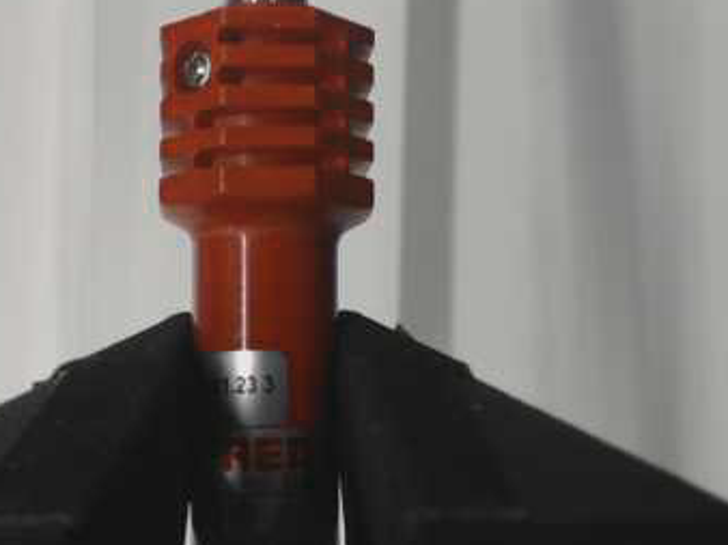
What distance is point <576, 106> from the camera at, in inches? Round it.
about 11 in
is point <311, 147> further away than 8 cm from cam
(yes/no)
yes
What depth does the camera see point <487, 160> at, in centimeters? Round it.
about 27 cm
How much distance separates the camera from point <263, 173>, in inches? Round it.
about 6 in
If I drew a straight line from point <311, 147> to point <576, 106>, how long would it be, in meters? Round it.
about 0.13 m
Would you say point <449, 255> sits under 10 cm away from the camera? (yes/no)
no
